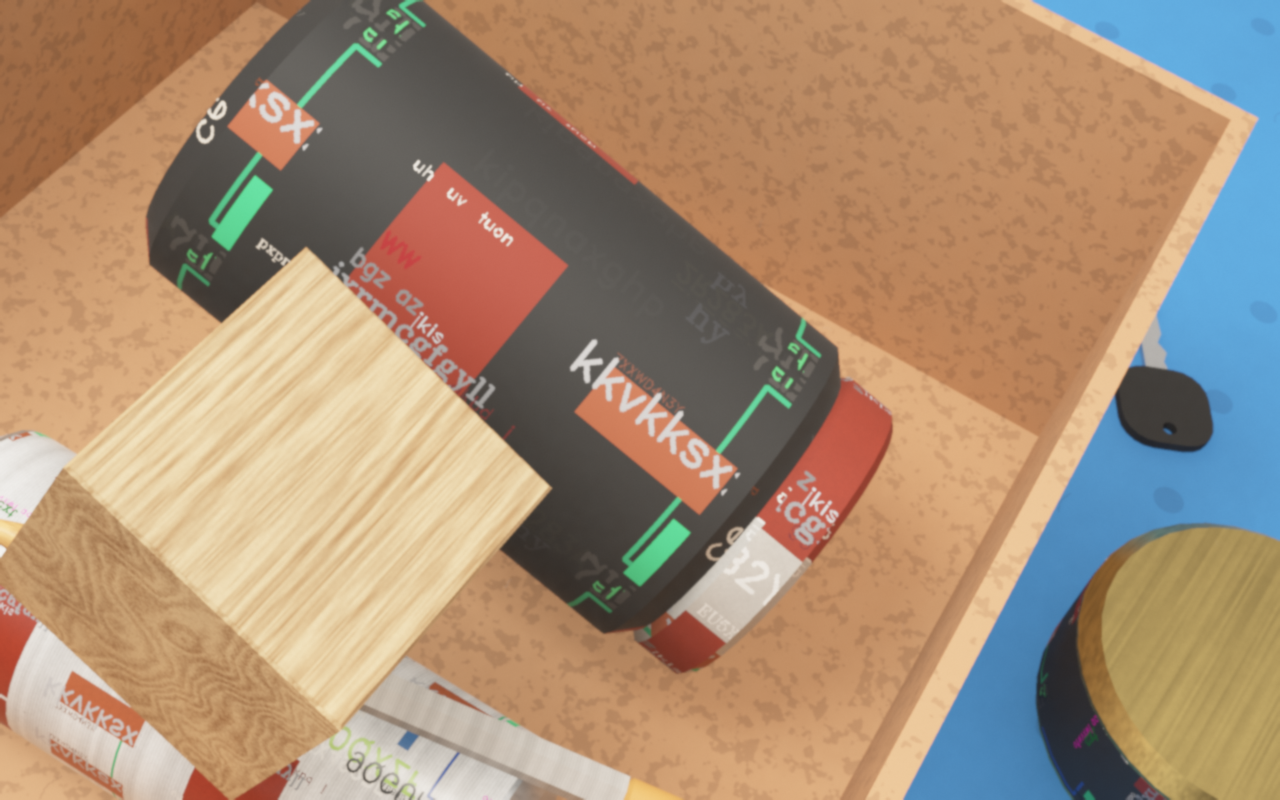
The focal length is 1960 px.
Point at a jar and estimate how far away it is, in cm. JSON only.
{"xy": [536, 315], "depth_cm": 38.8}
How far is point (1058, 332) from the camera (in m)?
0.489
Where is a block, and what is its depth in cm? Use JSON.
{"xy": [269, 528], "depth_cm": 31.3}
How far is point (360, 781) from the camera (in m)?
0.361
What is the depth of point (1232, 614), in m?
0.451
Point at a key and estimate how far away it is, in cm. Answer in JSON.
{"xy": [1162, 402], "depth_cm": 53.3}
